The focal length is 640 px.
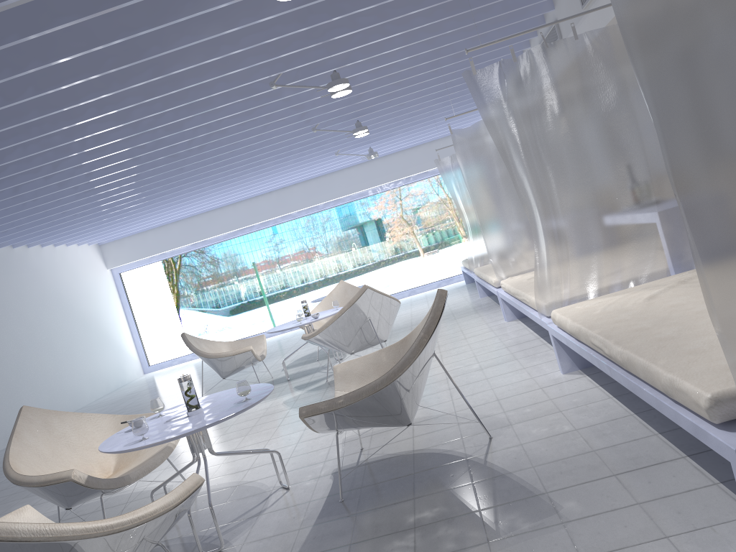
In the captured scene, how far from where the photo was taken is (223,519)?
3.05 meters

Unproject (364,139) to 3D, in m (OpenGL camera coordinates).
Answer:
(-0.05, 1.89, -8.82)

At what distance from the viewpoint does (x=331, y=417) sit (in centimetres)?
273

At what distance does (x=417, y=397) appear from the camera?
114 inches

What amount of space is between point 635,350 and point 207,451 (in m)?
3.14

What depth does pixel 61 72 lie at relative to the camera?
12.2ft

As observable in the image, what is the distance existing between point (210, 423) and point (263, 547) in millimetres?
544

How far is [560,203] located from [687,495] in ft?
6.75

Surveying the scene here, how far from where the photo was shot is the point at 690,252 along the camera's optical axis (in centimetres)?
372

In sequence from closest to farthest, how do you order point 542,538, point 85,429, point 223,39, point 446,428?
point 542,538 < point 446,428 < point 85,429 < point 223,39

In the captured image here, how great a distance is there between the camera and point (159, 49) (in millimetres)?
3664

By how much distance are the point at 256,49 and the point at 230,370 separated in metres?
3.14

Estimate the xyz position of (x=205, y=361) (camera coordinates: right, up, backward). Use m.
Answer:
(-1.57, -0.82, -6.16)

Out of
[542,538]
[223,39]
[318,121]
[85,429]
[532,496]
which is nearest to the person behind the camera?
[542,538]

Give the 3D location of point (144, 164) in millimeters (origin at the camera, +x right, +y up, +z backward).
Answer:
(-2305, 1151, -6563)

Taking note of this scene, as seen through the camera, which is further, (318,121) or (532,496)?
(318,121)

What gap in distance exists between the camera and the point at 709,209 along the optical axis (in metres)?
1.56

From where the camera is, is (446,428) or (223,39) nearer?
(446,428)

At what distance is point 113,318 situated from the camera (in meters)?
11.1

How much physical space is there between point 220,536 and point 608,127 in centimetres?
298

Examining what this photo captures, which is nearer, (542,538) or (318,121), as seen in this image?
(542,538)

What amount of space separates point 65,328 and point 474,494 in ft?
28.3

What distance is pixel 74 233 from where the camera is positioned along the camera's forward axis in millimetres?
9548
